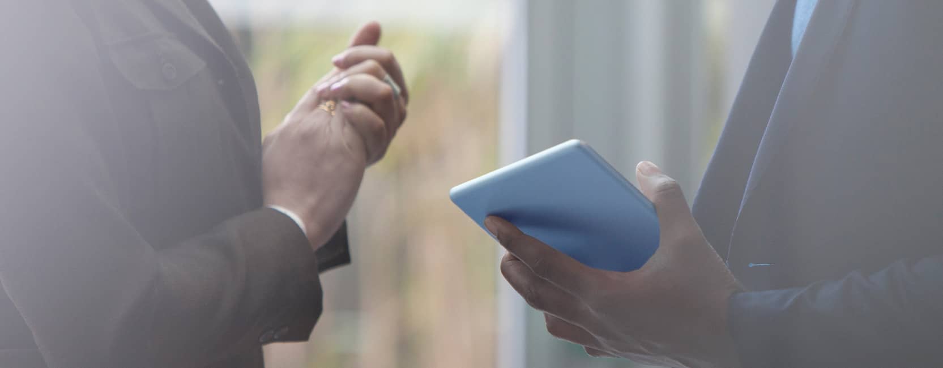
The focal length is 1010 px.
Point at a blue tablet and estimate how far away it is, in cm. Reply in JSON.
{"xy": [568, 206], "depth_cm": 81.7}
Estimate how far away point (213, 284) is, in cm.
89.7
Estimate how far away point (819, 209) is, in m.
0.829
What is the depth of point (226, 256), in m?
0.921
